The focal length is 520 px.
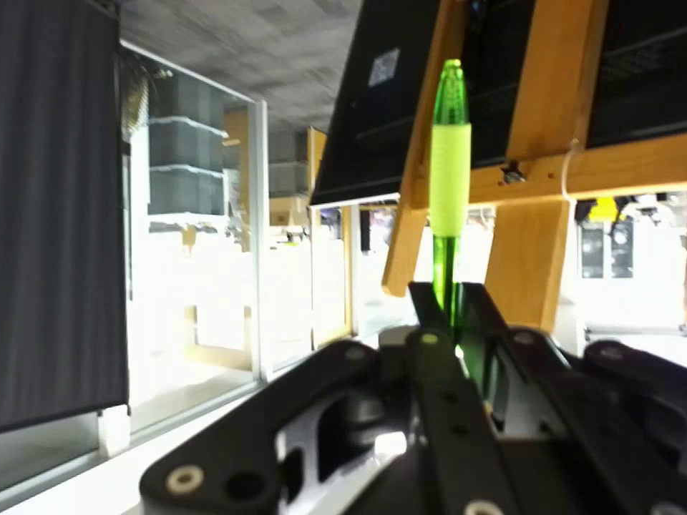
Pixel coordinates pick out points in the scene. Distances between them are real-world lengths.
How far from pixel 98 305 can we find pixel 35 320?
0.267 metres

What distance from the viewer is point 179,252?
3982 millimetres

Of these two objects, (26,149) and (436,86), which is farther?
(26,149)

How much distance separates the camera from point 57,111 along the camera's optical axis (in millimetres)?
2143

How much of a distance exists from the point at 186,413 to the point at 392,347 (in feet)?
11.455

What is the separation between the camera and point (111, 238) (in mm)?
2295

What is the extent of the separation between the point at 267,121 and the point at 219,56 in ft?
4.009

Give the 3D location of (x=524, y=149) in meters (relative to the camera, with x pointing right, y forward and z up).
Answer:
(0.277, 0.800, 0.164)

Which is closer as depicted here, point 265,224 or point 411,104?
point 411,104

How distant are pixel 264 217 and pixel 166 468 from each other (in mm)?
4530

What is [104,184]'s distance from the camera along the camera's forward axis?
7.511ft

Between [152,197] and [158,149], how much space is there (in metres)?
0.334

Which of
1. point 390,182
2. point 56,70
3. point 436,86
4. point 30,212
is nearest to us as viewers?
point 436,86

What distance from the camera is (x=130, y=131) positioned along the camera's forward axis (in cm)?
331.1

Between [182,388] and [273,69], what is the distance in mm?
2316

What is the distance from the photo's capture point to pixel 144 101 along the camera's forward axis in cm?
342.1

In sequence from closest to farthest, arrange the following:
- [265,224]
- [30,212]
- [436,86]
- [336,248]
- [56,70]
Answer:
[436,86] → [30,212] → [56,70] → [265,224] → [336,248]

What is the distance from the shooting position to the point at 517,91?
0.891 metres

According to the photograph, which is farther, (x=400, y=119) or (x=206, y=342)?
(x=206, y=342)

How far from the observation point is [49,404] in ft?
6.521

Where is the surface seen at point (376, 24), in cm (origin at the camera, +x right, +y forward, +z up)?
(8.6, 139.2, 61.7)

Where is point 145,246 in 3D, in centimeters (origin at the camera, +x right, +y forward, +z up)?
(-132.6, 353.3, 7.4)

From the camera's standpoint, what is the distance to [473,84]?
3.220 feet
